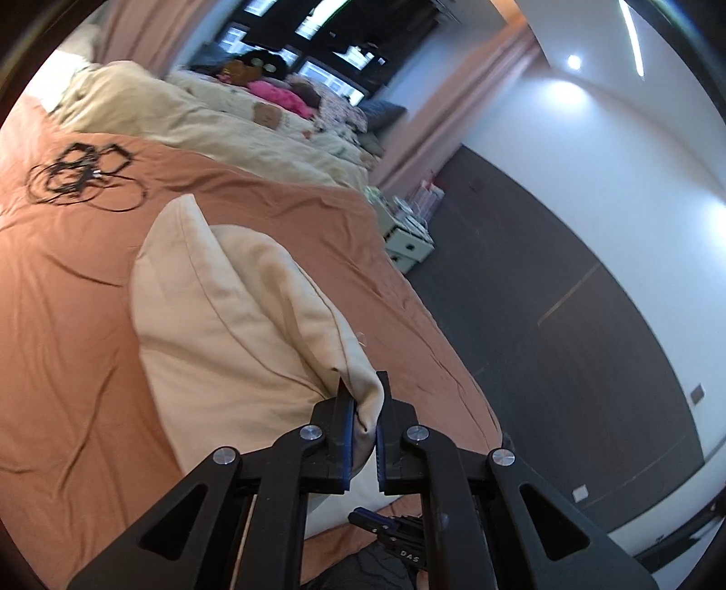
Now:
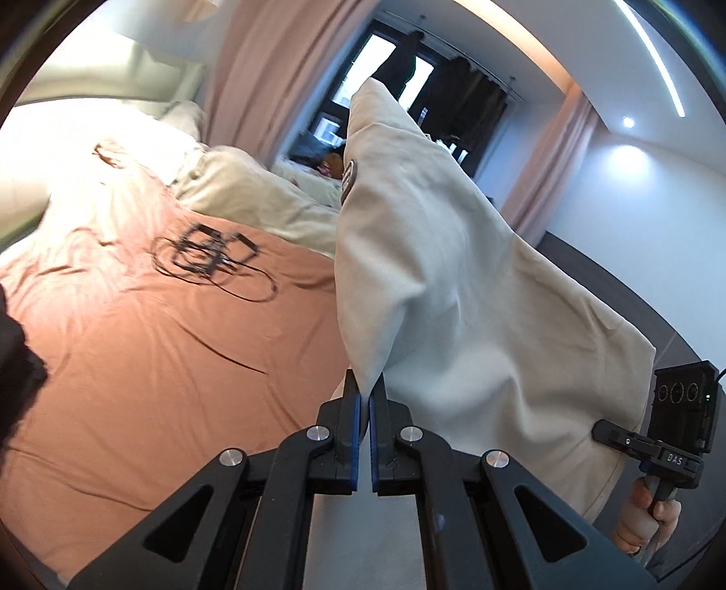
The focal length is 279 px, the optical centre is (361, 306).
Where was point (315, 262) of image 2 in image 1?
[193, 162]
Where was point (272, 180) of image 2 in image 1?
[159, 87]
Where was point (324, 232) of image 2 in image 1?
[209, 133]
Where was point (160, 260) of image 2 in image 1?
[33, 189]
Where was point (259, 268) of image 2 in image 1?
[131, 177]
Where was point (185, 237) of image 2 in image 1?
[59, 159]
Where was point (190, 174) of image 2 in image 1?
[74, 94]
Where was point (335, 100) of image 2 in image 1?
[247, 9]
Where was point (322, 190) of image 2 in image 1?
[217, 96]
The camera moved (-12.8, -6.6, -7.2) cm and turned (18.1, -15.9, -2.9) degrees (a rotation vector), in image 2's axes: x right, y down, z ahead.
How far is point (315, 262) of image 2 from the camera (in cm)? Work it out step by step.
In image 1: (193, 162)
Lens distortion: too large to triangulate
Depth by eye ≈ 89.3 cm
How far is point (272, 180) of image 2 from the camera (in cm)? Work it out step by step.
In image 1: (159, 87)
Lens distortion: too large to triangulate
Depth by eye ≈ 102.1 cm
